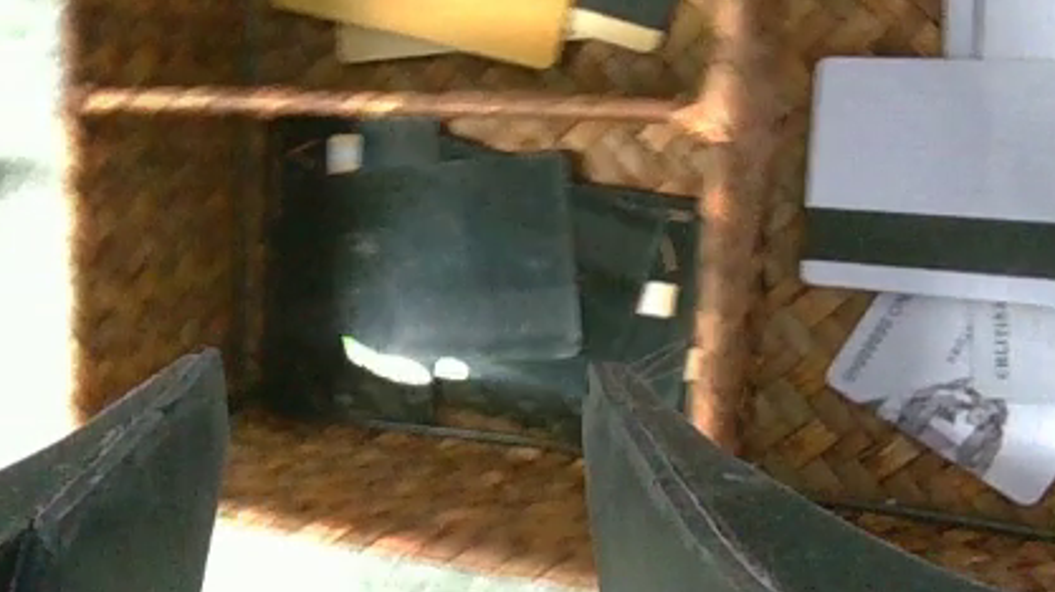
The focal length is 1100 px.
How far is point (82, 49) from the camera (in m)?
0.26
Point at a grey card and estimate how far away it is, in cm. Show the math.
Pixel: (1020, 178)
Edges: (1014, 300), (1034, 61)
Span in the image = sqrt((1034 - 1014)^2 + (300 - 61)^2) = 240 px
Physical span ≈ 5.4 cm
Depth = focal length * physical span / span in the image = 1100 * 5.4 / 240 = 24.8 cm
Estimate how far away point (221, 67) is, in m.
0.31
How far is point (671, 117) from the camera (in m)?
0.20
